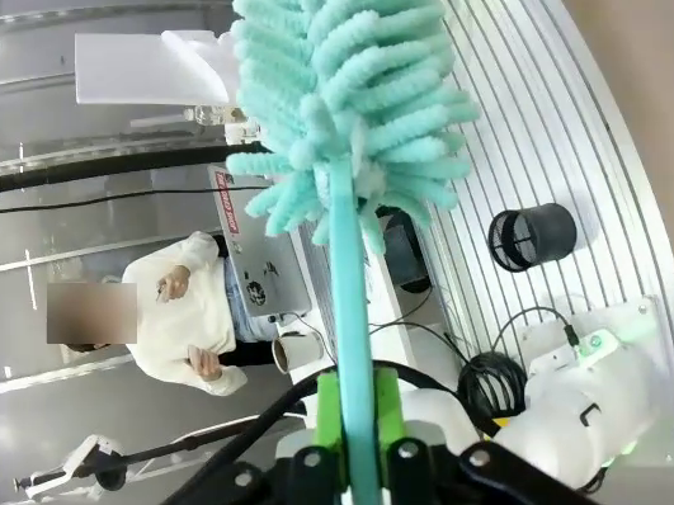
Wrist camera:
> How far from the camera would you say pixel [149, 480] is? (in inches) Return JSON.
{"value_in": 84.0}
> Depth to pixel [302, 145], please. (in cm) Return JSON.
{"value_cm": 14.0}
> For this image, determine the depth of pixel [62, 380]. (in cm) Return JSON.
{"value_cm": 213.9}
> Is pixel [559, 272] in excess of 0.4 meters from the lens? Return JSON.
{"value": true}
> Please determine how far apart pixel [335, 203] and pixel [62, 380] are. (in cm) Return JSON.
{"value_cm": 258.9}
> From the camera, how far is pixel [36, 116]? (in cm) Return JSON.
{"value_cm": 241.9}
